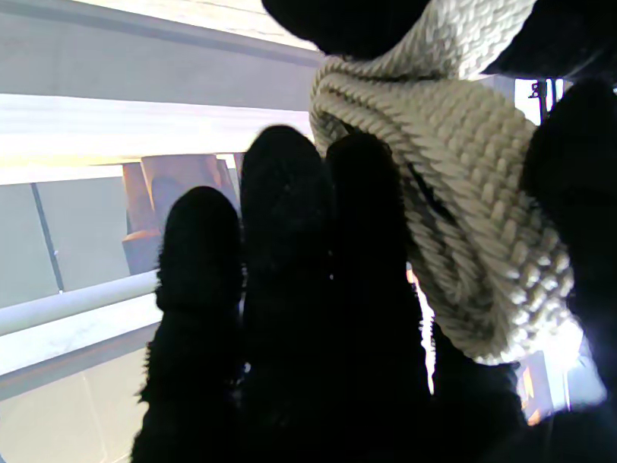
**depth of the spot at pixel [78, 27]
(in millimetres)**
386

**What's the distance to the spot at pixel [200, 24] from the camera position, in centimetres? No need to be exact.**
45

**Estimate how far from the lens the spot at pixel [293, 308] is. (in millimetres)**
84

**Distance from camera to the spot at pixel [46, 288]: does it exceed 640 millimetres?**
No.

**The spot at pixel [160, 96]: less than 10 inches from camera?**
No.

